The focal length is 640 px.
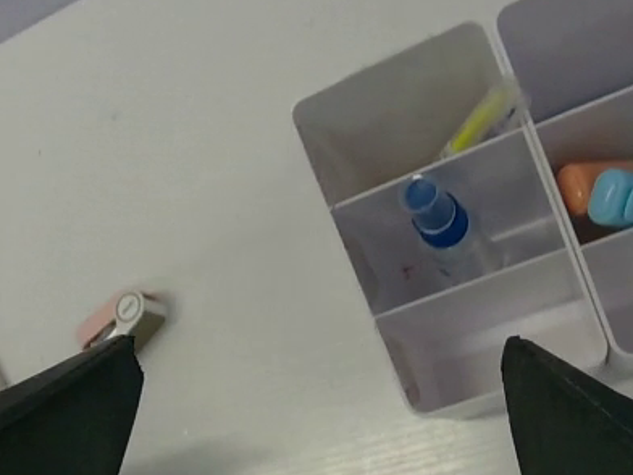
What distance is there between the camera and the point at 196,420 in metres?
0.416

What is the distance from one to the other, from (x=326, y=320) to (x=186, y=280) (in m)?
0.115

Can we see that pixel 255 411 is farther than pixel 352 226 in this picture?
Yes

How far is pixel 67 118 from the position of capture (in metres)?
0.559

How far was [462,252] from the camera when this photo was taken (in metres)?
0.291

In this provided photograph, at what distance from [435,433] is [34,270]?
1.147ft

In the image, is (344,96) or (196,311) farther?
(196,311)

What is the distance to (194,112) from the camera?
1.641 ft

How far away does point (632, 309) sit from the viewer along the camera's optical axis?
0.328 meters

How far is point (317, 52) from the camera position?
469 millimetres

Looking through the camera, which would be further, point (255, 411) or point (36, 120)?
point (36, 120)

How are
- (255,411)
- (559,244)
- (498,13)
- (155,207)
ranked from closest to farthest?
(498,13) → (559,244) → (255,411) → (155,207)

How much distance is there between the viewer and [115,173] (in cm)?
51.5

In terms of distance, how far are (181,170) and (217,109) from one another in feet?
0.178

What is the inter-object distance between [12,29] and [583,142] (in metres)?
0.556

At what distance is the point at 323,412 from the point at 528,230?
0.163 meters

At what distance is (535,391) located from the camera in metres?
0.121

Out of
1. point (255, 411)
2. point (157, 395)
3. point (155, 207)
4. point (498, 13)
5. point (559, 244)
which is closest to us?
point (498, 13)

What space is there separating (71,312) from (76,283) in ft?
0.075

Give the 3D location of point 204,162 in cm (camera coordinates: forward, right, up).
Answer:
(48.1, -8.3, 5.5)

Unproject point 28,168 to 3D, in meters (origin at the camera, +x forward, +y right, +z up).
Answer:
(0.560, -0.249, 0.059)

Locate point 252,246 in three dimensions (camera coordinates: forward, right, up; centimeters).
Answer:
(44.1, -4.4, -0.7)

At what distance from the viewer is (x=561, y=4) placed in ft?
0.877
